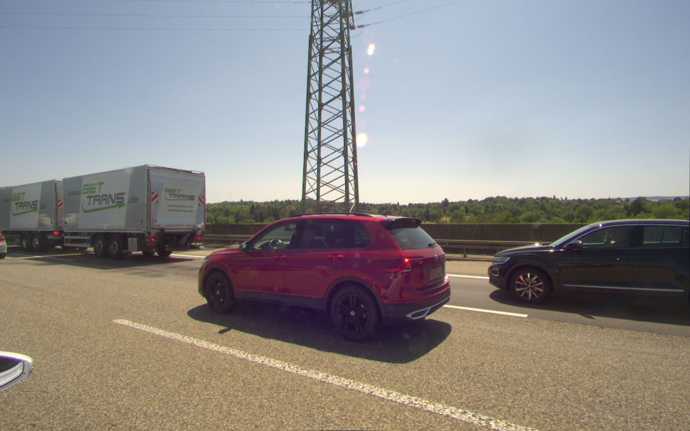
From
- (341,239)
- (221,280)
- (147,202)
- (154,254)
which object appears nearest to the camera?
(341,239)

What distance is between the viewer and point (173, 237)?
1537 cm

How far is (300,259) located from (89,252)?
18.1 metres

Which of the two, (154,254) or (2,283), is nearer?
(2,283)

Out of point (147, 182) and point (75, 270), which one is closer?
point (75, 270)

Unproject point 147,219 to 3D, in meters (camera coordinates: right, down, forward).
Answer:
(-7.49, -0.11, 13.33)

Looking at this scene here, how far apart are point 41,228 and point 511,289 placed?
22949mm

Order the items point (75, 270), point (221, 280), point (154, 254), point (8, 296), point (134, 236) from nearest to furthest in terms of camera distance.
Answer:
1. point (221, 280)
2. point (8, 296)
3. point (75, 270)
4. point (134, 236)
5. point (154, 254)

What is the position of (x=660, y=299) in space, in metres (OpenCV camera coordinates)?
(4.97, 1.17, 5.57)

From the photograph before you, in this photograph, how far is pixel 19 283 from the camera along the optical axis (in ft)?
29.0

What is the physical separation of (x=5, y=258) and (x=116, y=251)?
4863 millimetres

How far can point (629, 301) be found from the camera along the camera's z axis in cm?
589

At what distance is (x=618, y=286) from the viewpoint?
229 inches

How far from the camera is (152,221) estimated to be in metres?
13.5

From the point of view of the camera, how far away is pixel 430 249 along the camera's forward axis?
4.64 metres

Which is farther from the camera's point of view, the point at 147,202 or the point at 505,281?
the point at 147,202

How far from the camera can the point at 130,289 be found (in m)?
8.08

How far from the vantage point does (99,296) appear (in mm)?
7314

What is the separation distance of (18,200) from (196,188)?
44.7 ft

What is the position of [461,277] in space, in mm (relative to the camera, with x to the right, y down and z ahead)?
(3313, 1511, 10019)

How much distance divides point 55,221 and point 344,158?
32.5 metres

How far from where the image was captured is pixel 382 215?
5332 millimetres

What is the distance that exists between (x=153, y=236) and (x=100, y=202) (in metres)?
3.82
